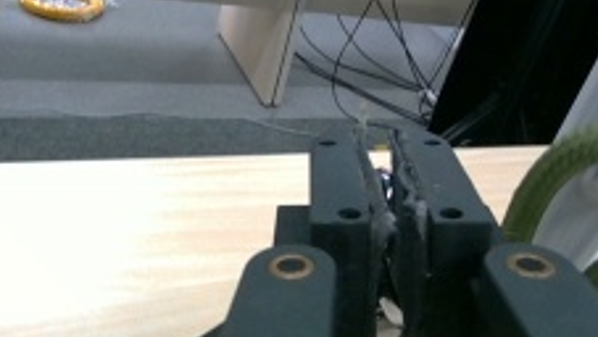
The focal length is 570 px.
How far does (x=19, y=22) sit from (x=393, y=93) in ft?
4.358

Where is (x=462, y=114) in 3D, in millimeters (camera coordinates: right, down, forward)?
(467, -155, 1601)

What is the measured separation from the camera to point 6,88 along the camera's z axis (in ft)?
5.239

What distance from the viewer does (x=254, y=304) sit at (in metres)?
0.065

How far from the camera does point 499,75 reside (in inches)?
59.69

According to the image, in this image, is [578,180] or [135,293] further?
[135,293]

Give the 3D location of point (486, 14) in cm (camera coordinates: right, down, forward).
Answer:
(48.4, -39.8, 143.0)

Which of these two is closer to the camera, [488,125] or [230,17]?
[488,125]

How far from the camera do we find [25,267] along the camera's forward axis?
11.86 inches

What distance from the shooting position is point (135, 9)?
225.2cm

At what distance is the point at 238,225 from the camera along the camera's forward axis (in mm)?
368

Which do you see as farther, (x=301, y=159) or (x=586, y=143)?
(x=301, y=159)

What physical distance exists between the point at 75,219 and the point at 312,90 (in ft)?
5.700

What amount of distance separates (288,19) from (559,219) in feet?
5.547

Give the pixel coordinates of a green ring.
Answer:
(586, 201)

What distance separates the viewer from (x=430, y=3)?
6.164ft

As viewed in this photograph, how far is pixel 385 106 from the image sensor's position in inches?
81.92

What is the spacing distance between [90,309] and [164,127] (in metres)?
1.379
